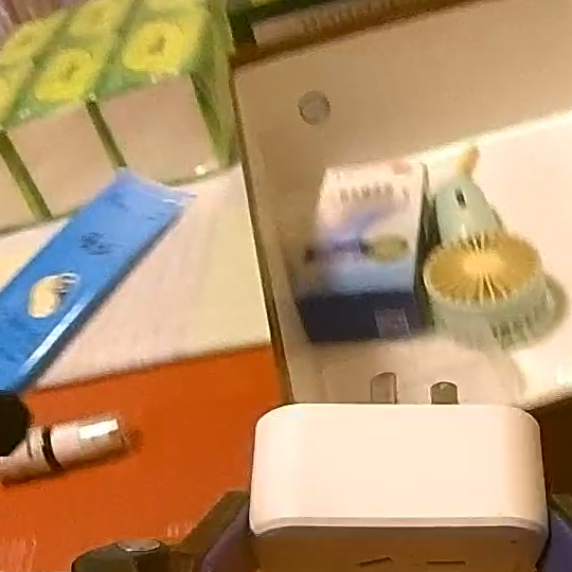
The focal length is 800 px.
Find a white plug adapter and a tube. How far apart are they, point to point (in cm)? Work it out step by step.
White plug adapter: pixel (397, 493), depth ≈ 12.3 cm
Tube: pixel (50, 286), depth ≈ 22.4 cm
Offset in the image plane ≈ 11.2 cm
Depth offset = 22.4 - 12.3 = 10.1 cm
Total distance = sqrt(offset in the image plane^2 + depth offset^2) = sqrt(11.2^2 + 10.1^2) = 15.1 cm
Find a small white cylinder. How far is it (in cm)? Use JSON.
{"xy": [67, 441], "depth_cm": 40.3}
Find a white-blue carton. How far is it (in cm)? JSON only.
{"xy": [362, 249], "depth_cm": 43.0}
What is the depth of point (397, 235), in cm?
43.4
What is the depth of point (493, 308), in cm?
39.2
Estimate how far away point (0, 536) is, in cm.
38.4
